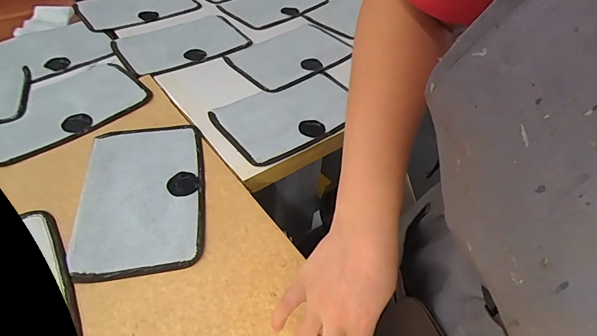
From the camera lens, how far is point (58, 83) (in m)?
0.578

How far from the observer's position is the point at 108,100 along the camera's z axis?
55.3 cm

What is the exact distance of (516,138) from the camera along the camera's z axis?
137 millimetres

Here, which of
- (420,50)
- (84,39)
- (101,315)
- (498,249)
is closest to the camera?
(498,249)

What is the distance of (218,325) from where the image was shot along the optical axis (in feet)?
1.181

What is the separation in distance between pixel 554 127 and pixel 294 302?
23.8 cm

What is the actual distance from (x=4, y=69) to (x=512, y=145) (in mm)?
719

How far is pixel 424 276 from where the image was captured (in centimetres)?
32.9

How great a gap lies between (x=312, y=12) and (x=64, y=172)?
56.7cm

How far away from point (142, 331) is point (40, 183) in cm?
23.1

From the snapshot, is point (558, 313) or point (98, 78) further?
point (98, 78)

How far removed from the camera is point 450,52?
170 millimetres

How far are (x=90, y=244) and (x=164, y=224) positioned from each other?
7.7cm

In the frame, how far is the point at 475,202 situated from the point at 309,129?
398mm

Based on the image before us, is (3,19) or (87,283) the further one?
(3,19)

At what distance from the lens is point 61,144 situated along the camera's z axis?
1.632 feet

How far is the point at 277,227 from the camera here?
429 mm

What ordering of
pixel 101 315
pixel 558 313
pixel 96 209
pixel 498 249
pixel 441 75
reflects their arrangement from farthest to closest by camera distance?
1. pixel 96 209
2. pixel 101 315
3. pixel 441 75
4. pixel 498 249
5. pixel 558 313

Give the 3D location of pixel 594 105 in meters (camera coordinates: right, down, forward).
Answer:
(0.092, -0.019, 0.118)

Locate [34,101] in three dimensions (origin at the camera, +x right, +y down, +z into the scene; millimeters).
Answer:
(-378, -95, 542)

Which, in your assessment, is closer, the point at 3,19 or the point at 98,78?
the point at 98,78

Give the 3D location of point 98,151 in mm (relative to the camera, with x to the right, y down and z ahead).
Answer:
(-262, -21, 493)

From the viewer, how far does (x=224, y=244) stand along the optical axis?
1.359ft
